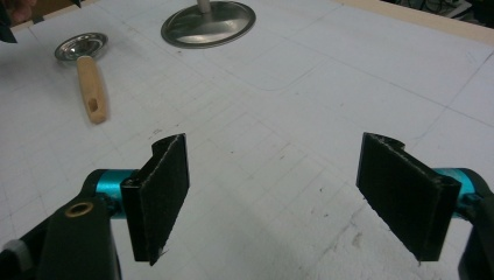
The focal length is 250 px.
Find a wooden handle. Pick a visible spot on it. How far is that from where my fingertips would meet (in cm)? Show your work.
Where the fingertips would meet: pixel (266, 154), depth ≈ 11.2 cm
Wooden handle: pixel (90, 78), depth ≈ 30.0 cm
Ahead = object depth - fingertip depth = 30.0 - 11.2 = 18.8 cm
Right of the fingertips ≈ -19.5 cm
Down from the fingertips ≈ -7.9 cm
Distance = sqrt(ahead^2 + right^2 + down^2) = sqrt(18.8^2 + (-19.5)^2 + (-7.9)^2) = 28.2 cm
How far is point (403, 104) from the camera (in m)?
0.243
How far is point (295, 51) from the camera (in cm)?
32.0
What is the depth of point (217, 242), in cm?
17.9
